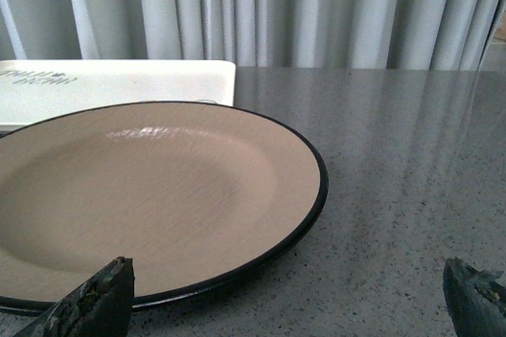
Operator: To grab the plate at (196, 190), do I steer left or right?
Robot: left
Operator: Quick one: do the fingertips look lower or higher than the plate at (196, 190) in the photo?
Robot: lower
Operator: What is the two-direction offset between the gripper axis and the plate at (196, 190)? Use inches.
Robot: left 2, then down 3
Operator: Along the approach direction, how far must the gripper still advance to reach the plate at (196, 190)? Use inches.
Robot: 6
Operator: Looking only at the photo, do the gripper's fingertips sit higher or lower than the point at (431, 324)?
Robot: higher
